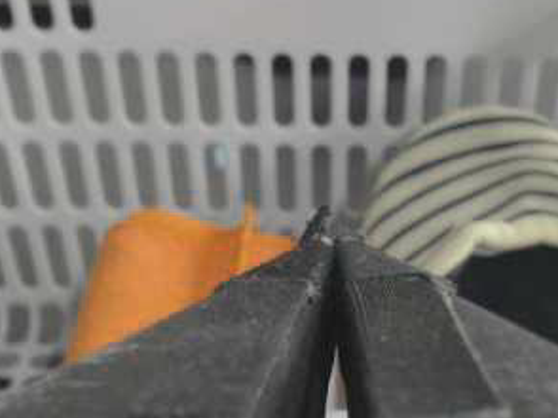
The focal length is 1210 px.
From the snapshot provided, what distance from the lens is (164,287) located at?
1.512 feet

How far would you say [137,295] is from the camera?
459mm

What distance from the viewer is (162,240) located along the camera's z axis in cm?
47.7

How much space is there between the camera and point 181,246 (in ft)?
1.562

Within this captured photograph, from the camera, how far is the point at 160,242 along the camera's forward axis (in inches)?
18.74

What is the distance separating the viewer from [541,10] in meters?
0.446
